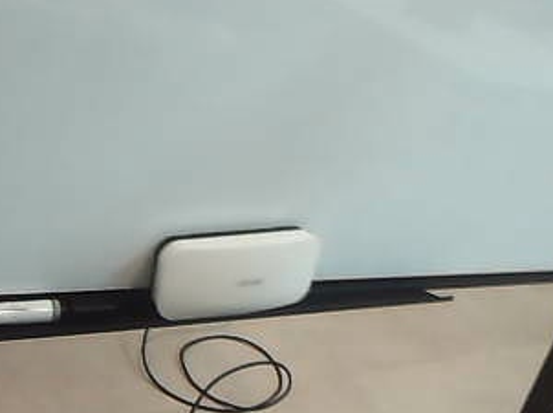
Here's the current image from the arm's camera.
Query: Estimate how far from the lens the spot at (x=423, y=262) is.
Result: About 75.8 cm.
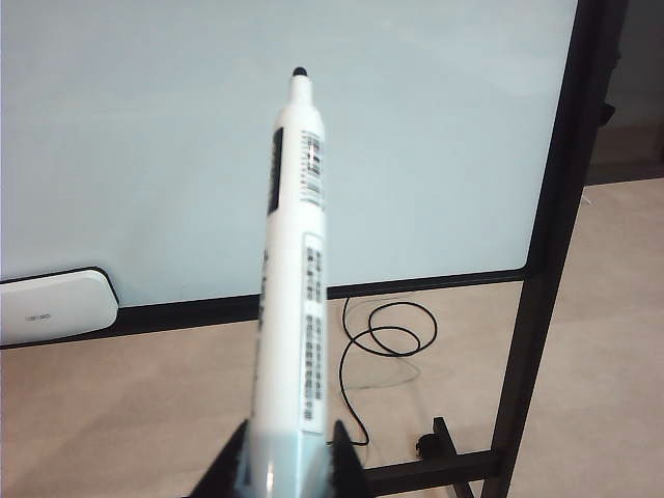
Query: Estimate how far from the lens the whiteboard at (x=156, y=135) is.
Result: About 40.5 cm.
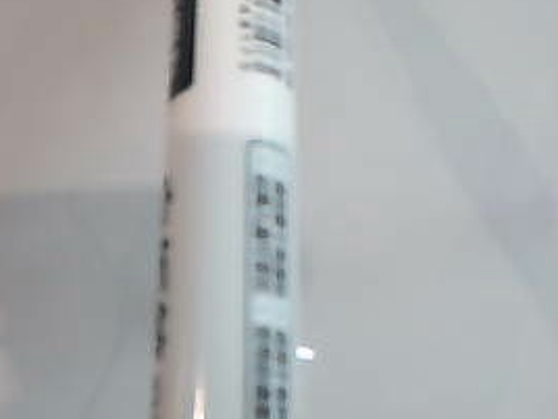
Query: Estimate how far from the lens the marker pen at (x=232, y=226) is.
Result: About 10.5 cm.
